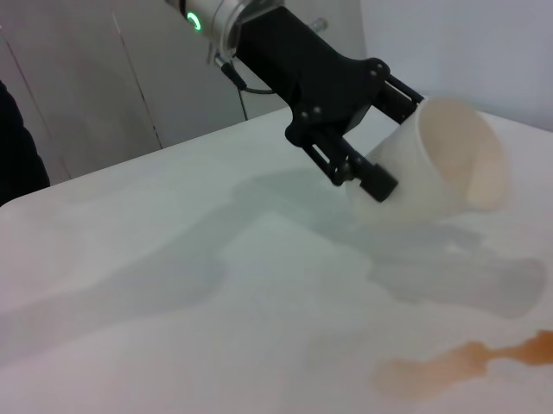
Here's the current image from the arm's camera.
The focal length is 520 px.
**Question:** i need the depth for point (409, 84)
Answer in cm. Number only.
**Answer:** 78.8

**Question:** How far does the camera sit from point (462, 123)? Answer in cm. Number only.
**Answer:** 35.7

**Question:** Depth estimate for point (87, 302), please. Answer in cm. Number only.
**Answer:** 47.1

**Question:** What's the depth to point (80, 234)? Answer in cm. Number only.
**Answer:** 59.1

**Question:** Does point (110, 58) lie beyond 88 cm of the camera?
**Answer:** Yep

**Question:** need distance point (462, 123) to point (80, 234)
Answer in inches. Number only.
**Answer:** 16.9

